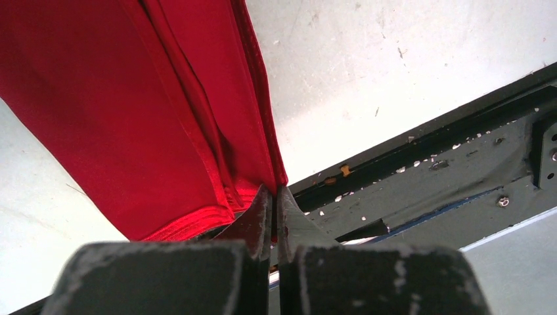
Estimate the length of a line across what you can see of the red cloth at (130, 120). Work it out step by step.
Real size ≈ 14.1 cm
Endpoints: (21, 120), (272, 120)
Size in pixels = 272 − 21 = 251 px
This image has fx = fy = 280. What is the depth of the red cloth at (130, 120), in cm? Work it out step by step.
Distance from the camera = focal length × real size / size in pixels = 280 × 14.1 / 251 = 15.7 cm
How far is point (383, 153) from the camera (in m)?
0.224
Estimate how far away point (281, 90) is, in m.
0.177
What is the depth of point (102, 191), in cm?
18.3
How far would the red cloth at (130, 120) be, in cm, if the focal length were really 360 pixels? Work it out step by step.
Distance from the camera = focal length × real size / size in pixels = 360 × 14.1 / 251 = 20.2 cm
